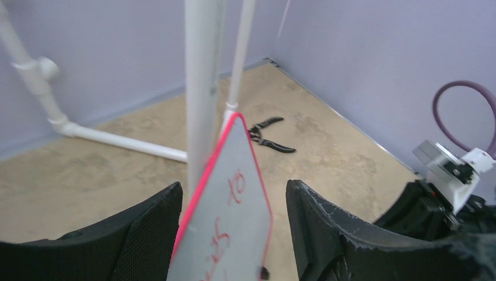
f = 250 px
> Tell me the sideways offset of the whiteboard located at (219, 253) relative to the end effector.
2.8 centimeters left or so.
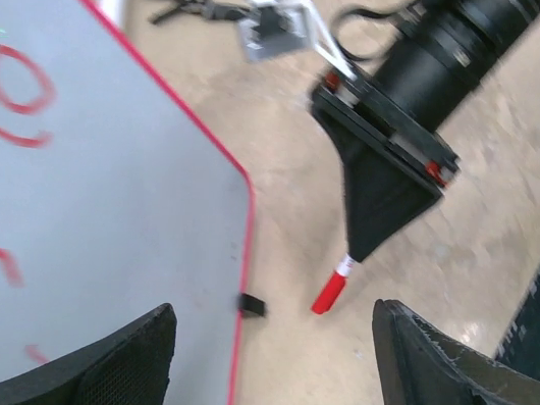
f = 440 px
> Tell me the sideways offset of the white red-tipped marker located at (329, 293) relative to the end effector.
2.7 centimeters right or so.
